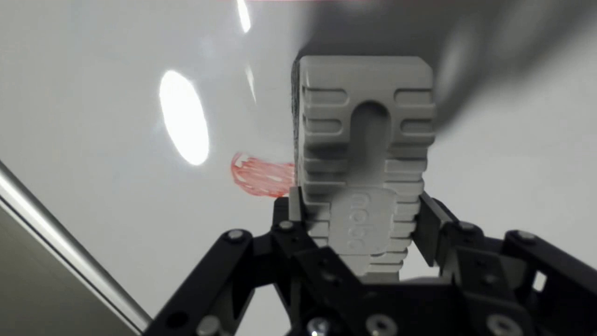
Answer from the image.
How far is the gray eraser located at column 368, row 172 to the red scribble located at column 261, row 178 (metres)? -> 0.074 m
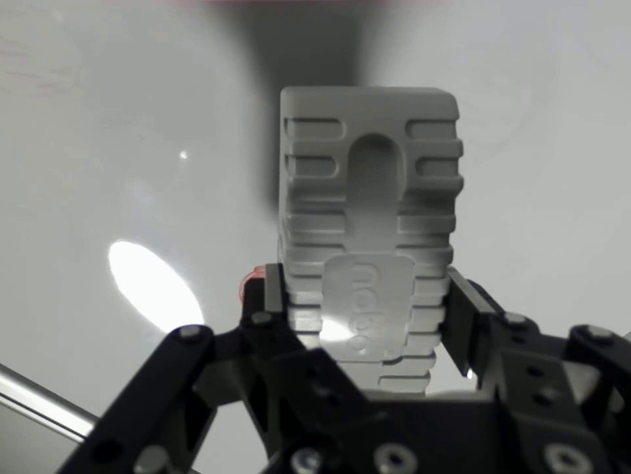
How far is the grey ribbed whiteboard eraser located at column 371, row 224 to pixel column 87, row 175 (metres)? -> 0.162 m
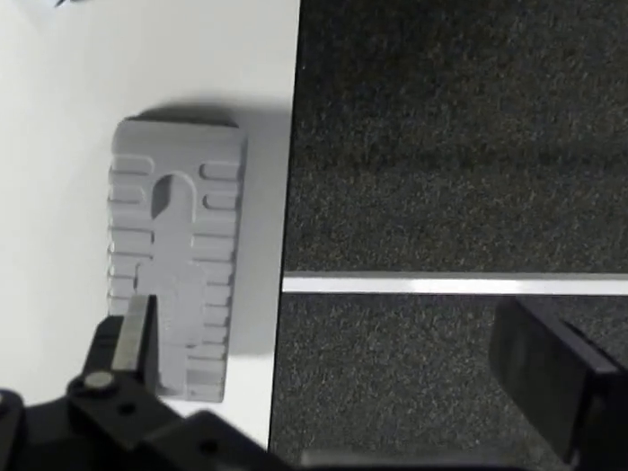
How far is pixel column 375, row 141 to the gray eraser located at column 179, row 263 (metres)? -> 0.872 m
